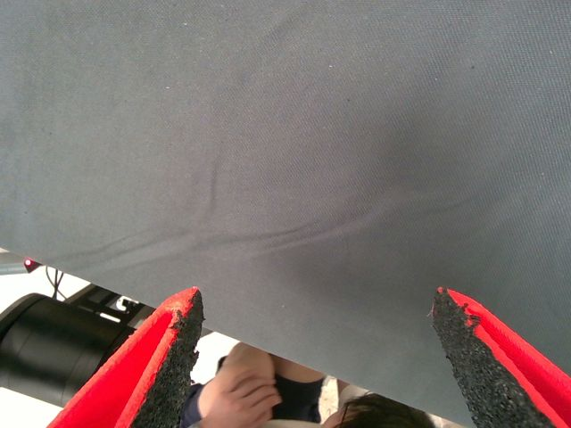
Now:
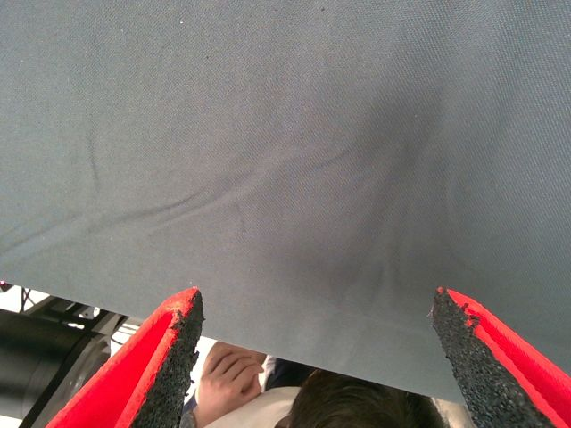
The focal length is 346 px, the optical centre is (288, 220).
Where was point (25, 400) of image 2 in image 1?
[66, 390]
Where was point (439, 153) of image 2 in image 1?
[558, 210]
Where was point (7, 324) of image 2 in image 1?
[51, 311]
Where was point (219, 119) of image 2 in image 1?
[347, 158]
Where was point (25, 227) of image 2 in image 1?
[133, 239]
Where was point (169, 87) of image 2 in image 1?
[304, 124]
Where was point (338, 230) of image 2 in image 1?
[441, 272]
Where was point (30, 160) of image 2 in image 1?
[153, 177]
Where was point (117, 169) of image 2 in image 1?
[236, 194]
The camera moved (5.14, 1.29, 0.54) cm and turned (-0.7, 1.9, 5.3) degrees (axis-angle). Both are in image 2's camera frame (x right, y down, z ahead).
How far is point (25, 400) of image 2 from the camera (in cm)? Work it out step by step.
Same point in image 1: (66, 390)
Lens distortion: small
With the camera's turn undone = (66, 390) rotated by (0.7, -1.9, -5.3) degrees = (68, 409)
Shift in x = 68 − 25 = 43 px
Pixels from centre = 68 − 288 = -220 px
Depth = (focal length × move right − pixels from centre × move ahead) / shift = (346 × 5.14 − (-220) × 0.54) / 43 = (1778.44 − (-118.8)) / 43 = 1897.24 / 43 = 44.1 cm
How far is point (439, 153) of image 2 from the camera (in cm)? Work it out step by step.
Same point in image 1: (558, 210)
Lens distortion: small
With the camera's turn undone = (558, 210) rotated by (0.7, -1.9, -5.3) degrees = (538, 182)
Shift in x = 538 − 439 = 99 px
Pixels from centre = 538 − 288 = 250 px
Depth = (focal length × move right − pixels from centre × move ahead) / shift = (346 × 5.14 − 250 × 0.54) / 99 = (1778.44 − 135) / 99 = 1643.44 / 99 = 16.6 cm
